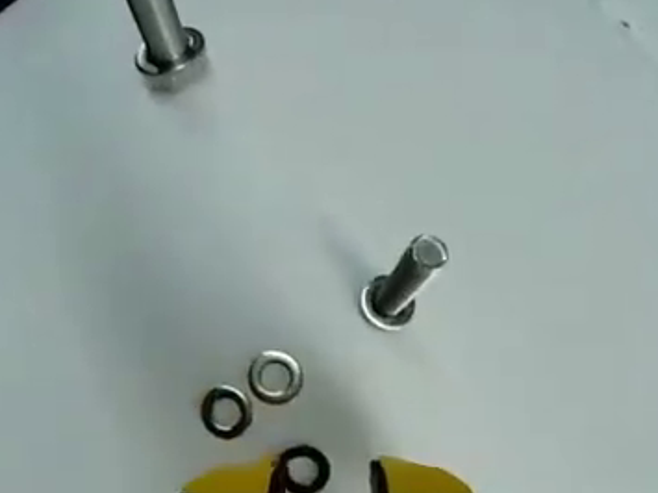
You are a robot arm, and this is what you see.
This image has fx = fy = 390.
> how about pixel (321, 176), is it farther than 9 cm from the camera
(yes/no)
yes
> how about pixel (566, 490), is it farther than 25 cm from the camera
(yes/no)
no
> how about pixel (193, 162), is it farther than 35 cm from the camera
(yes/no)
no
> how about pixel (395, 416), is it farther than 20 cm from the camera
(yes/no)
no
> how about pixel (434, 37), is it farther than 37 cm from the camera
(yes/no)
no
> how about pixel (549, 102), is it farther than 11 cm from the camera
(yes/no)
yes
